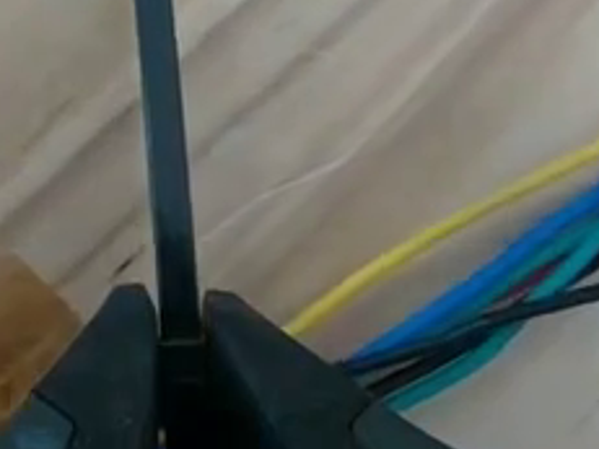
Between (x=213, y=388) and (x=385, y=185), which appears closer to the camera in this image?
(x=213, y=388)

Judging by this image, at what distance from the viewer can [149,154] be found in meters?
0.120

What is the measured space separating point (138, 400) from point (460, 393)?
0.081 metres

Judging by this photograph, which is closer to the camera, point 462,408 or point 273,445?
point 273,445

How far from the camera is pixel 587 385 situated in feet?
0.494

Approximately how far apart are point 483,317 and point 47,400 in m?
0.083

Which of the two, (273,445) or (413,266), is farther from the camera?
(413,266)

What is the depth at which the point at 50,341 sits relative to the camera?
0.395 feet

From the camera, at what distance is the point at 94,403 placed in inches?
2.83

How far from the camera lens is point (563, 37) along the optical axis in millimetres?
142

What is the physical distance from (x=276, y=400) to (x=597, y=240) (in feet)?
0.270

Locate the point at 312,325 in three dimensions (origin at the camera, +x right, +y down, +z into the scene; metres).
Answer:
(0.001, 0.015, 0.132)

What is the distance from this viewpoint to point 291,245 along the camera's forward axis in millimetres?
131

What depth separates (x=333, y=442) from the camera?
6.9 cm

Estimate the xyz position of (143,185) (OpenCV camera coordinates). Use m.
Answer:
(-0.023, -0.006, 0.122)

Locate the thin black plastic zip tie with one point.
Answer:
(146, 42)

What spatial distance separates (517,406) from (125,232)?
70 mm

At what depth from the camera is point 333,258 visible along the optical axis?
134mm
